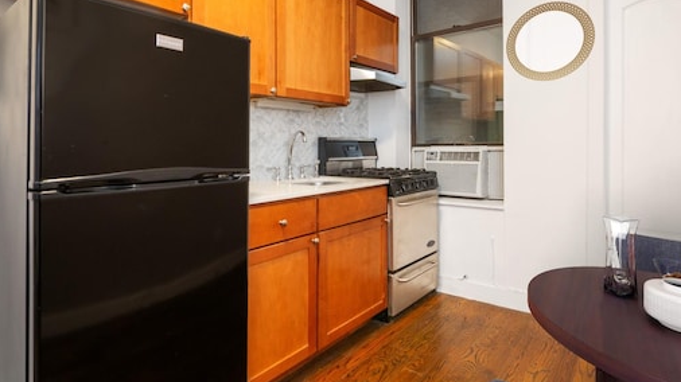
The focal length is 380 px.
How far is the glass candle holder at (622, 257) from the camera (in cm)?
123.7
